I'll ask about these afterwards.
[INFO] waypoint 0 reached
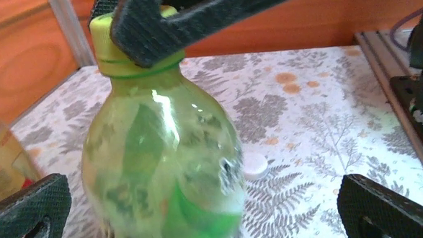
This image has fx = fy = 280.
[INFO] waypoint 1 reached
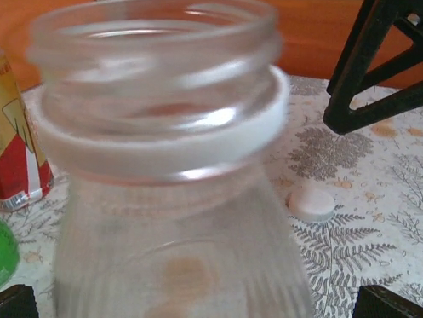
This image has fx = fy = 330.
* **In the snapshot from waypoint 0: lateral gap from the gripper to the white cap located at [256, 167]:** right 3 in
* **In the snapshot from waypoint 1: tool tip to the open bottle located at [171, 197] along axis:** 8 in
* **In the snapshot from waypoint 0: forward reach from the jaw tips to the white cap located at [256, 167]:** 8 in
